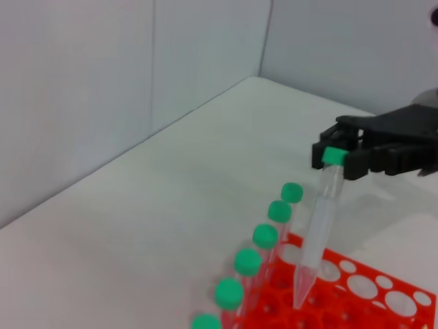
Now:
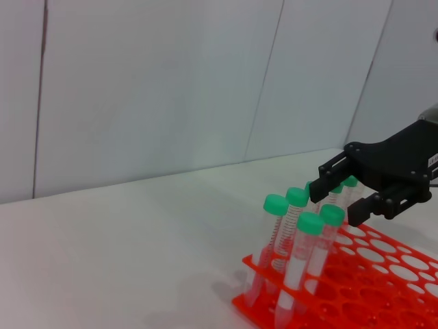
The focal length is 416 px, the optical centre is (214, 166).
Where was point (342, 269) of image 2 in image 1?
out of view
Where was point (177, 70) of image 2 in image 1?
[33, 75]
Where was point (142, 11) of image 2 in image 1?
out of view
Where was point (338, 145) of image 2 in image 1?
[252, 74]
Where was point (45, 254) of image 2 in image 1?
out of view
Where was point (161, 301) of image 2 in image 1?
out of view
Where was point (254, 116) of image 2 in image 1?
[154, 84]
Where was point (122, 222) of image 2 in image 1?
[11, 315]
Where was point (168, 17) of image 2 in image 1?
out of view
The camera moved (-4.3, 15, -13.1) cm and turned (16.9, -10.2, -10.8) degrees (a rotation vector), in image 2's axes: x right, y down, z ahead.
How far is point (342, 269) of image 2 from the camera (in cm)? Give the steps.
In image 1: out of view, so can't triangulate
Depth ≈ 39.9 cm
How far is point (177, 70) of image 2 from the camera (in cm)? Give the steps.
In image 1: (33, 75)
Lens distortion: small
Corrected for the turn = (33, 75) rotated by (-16.9, 10.2, 10.8) degrees = (127, 177)
Shift in y = 177 − 70 = 107 px
Pixels from centre = 177 − 166 = 11 px
Depth = (focal length × move down − pixels from centre × move ahead) ÷ shift = (416 × 15 − 11 × (-13.1)) ÷ 107 = (6240 − (-144.1)) ÷ 107 = 6384.1 ÷ 107 = 59.7 cm
